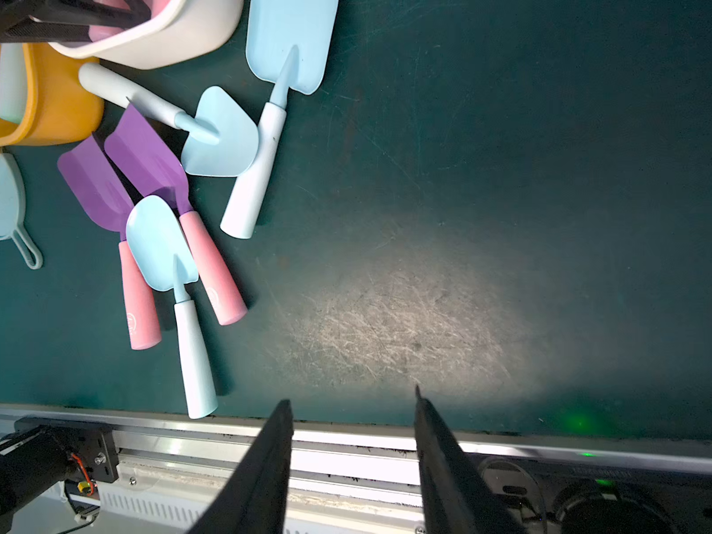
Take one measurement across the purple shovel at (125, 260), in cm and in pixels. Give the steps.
True size ≈ 20.3 cm
Opposite edges: (78, 144), (159, 341)
Size in pixels = √((159 − 78)² + (341 − 144)²) = 213 px
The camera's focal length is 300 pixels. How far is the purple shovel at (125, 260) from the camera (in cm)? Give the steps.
Depth = focal length × true size ÷ size in pixels = 300 × 20.3 ÷ 213 = 28.6 cm
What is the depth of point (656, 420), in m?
0.194
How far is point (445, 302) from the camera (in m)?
0.225
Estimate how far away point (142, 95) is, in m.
0.268
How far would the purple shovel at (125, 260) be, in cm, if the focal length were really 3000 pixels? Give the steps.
Depth = focal length × true size ÷ size in pixels = 3000 × 20.3 ÷ 213 = 285.9 cm
